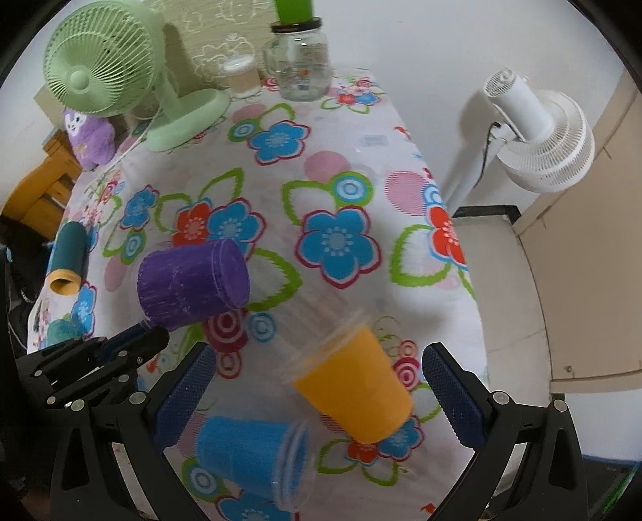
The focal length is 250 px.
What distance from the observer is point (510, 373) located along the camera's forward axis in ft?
2.620

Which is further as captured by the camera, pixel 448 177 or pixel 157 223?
pixel 448 177

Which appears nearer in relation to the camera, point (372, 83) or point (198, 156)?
point (198, 156)

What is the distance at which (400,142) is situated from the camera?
0.278 metres

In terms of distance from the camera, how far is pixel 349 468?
164 mm

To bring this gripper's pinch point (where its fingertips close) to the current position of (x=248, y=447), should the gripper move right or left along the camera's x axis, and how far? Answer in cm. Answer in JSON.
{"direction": "left", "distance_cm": 4.7}

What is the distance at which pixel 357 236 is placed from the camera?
0.236 m

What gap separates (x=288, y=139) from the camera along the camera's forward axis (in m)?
0.292

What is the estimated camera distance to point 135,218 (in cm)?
27.5

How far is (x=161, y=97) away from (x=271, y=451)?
495mm

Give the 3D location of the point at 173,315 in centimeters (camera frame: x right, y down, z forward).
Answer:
(-10.4, 3.0, 15.2)

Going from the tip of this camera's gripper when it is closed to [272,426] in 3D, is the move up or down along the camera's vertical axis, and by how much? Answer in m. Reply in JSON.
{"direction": "down", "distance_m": 0.071}

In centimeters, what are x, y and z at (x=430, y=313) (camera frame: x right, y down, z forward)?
(10.0, 3.6, 20.5)

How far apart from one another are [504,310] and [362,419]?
1.123 metres

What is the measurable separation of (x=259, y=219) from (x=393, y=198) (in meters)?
0.145

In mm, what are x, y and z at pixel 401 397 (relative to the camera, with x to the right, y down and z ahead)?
(55, 82, 143)

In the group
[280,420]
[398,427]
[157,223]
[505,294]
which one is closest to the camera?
[398,427]

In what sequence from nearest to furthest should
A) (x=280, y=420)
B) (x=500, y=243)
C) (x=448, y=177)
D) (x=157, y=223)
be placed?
(x=280, y=420) < (x=157, y=223) < (x=448, y=177) < (x=500, y=243)

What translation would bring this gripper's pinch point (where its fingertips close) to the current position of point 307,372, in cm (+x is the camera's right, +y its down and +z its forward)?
(-0.8, 2.1, 0.8)

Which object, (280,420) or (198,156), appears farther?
(198,156)

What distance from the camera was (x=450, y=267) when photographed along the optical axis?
21.8cm

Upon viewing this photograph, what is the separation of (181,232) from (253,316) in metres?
0.140

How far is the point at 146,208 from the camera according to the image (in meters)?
0.278

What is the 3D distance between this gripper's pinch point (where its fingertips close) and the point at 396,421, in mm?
77

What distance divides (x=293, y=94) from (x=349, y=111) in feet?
0.313

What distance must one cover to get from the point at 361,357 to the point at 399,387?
0.040 m

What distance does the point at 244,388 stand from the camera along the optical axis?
19.5 centimetres
